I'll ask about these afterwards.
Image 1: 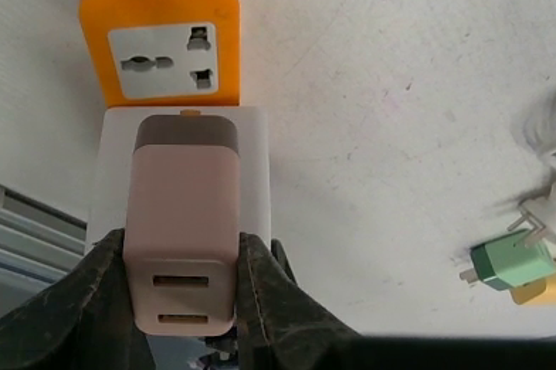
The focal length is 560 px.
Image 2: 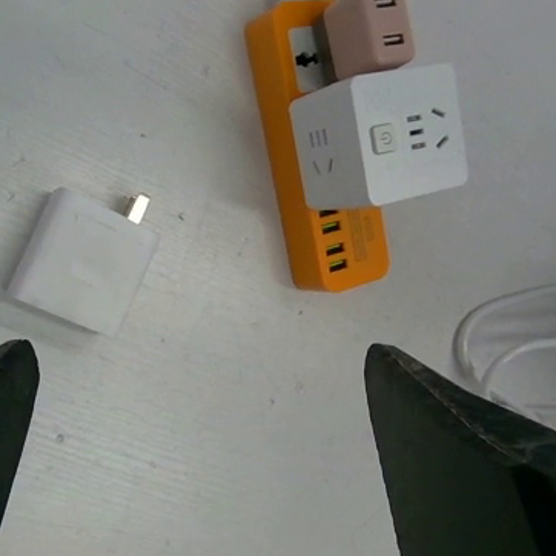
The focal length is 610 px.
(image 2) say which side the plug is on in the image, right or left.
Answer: right
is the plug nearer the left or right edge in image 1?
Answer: right
